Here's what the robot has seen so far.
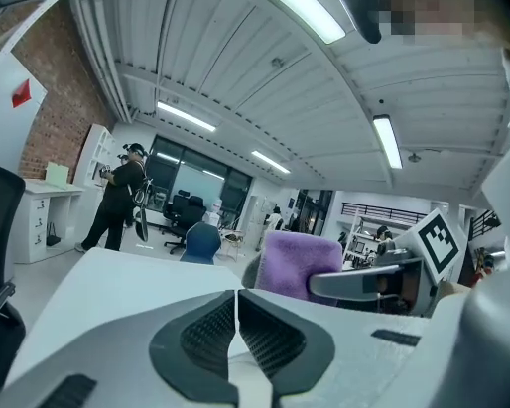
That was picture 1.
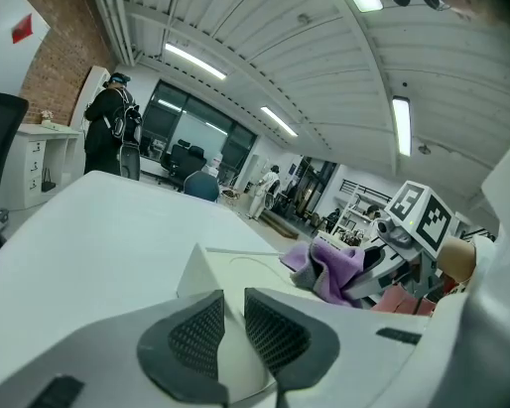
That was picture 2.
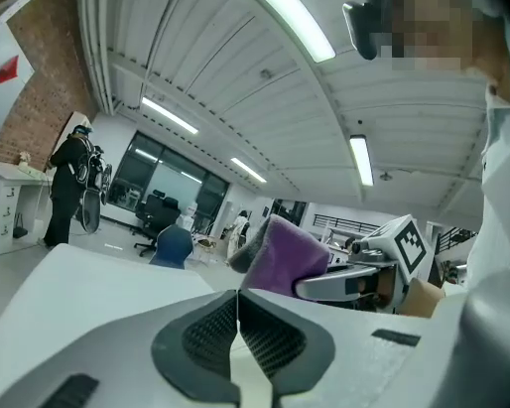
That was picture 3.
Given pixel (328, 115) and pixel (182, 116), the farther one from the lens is pixel (182, 116).
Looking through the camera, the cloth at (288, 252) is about 0.17 metres away.
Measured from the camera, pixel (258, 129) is 2.80 metres away.
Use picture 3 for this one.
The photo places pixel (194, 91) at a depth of 2.18 metres.
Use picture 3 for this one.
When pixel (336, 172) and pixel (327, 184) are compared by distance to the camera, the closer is pixel (336, 172).
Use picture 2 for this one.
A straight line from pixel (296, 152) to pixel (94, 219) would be 5.84 metres long.
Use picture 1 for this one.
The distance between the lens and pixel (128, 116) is 2.58 metres.
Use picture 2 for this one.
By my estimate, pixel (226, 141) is 4.67 metres from the camera.
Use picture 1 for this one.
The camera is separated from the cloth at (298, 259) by 0.18 metres.
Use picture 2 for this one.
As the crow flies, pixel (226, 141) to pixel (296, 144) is 2.48 metres.
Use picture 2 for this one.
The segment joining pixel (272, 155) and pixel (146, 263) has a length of 5.62 metres.
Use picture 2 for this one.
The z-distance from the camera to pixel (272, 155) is 5.43 metres.
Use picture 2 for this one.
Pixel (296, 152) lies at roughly 5.40 metres from the camera.
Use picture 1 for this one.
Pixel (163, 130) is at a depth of 3.60 metres.
